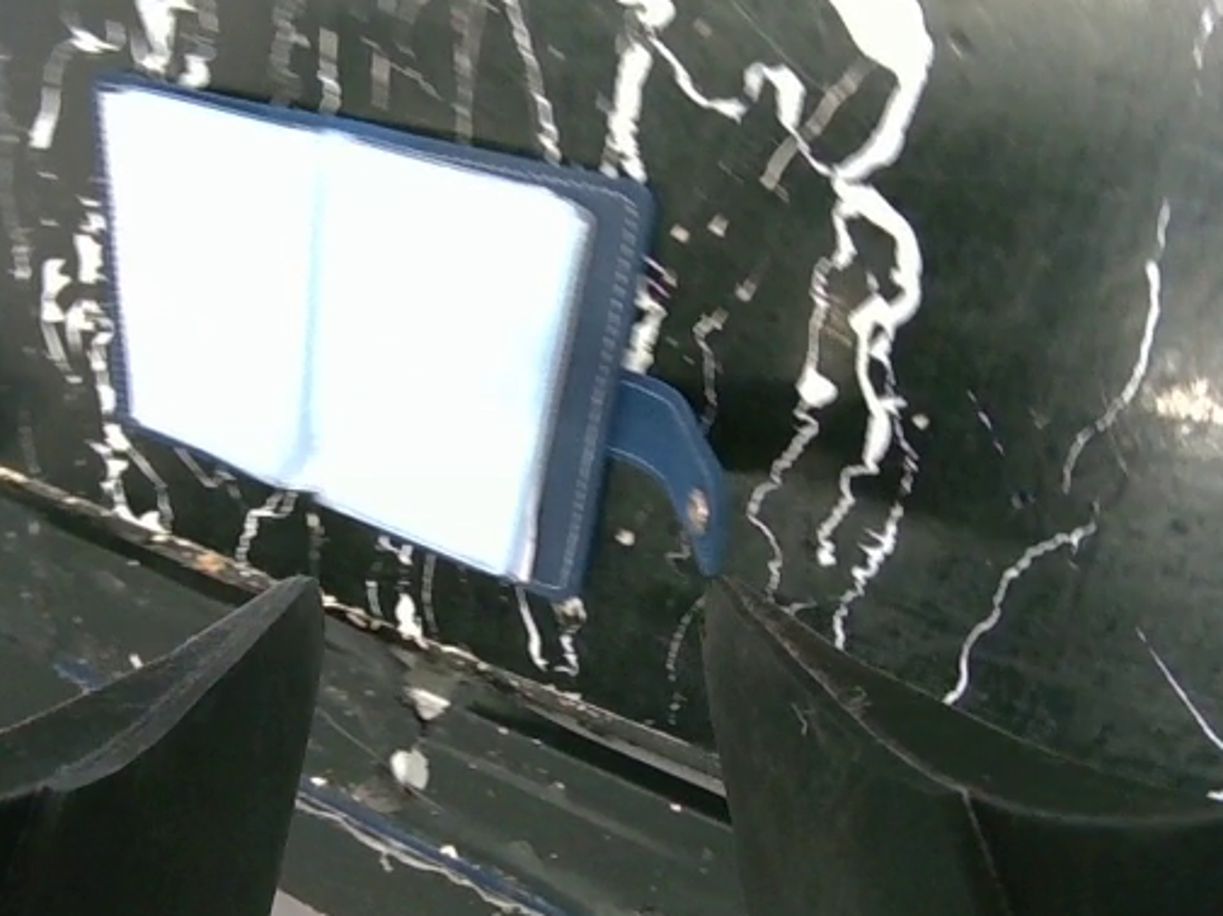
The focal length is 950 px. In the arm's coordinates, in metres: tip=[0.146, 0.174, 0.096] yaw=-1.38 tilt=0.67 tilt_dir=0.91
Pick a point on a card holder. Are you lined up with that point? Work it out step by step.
Card holder: at (349, 347)
Where the gripper would land, going straight down: (663, 462)
Error right in the image ≈ -0.084 m
Error up in the image ≈ 0.015 m
Image right, in the arm's axes = (cos(yaw), sin(yaw)) = (cos(-1.38), sin(-1.38)) = (0.190, -0.982)
Image up, in the arm's axes = (-sin(yaw), cos(yaw)) = (0.982, 0.190)
Move = error right × image right + error up × image up = -0.084 × (0.190, -0.982) + 0.015 × (0.982, 0.190) = (-0.001, 0.085) m
New position = tip + move = (0.146, 0.174) + (-0.001, 0.085) = (0.145, 0.259) m
Distance to move = √((-0.001)² + 0.085²) = 0.085 m
Lined up (within 0.02 m)? 0.085 ≥ 0.02, so no
